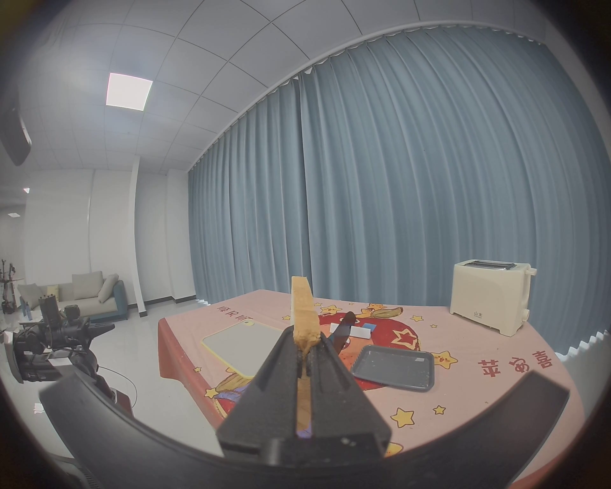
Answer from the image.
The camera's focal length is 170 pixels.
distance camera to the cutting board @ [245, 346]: 0.4 m
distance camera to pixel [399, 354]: 0.3 m
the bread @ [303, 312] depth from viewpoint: 0.1 m
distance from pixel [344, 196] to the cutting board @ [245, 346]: 1.1 m
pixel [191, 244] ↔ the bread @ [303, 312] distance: 3.8 m
